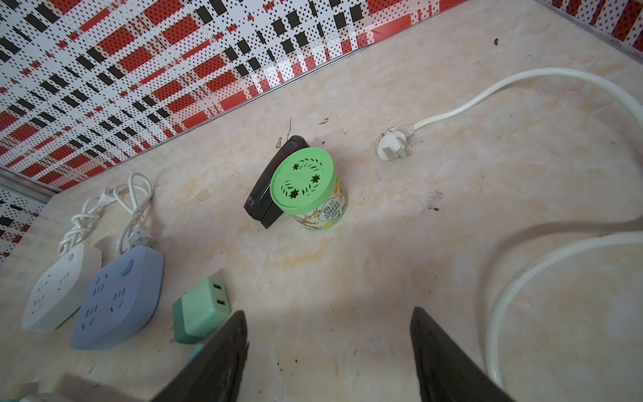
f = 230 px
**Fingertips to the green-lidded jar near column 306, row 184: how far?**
5.2 inches

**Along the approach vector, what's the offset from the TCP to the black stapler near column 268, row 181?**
6.5 inches

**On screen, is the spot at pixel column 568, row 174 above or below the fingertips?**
above

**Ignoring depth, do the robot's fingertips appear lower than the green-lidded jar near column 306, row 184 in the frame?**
yes

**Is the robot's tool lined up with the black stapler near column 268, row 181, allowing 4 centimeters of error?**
no

